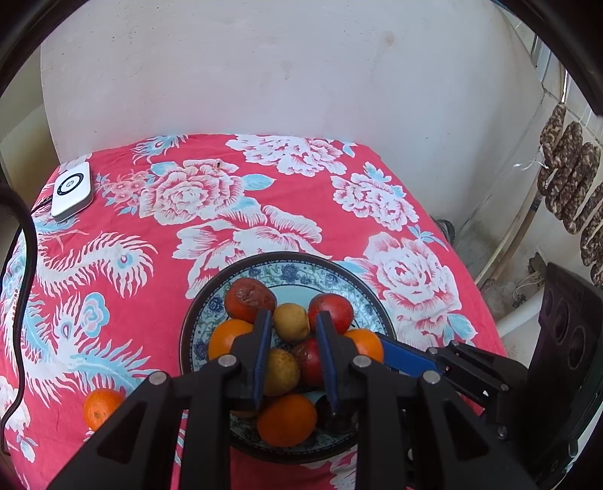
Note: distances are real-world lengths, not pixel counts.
how far is it the point at (226,341) to the point at (443,163)
Tell me briefly. -> roughly 65.0 centimetres
The point at (325,343) or the point at (127,206): which one is nearer the camera? Tell me briefly. -> Going with the point at (325,343).
What's the camera depth reading for the point at (443,163)? Tell me briefly. -> About 48.4 centimetres.
distance from the point at (253,439) to the point at (407,79)? Answer in a sentence. -> It's about 51.4 centimetres.
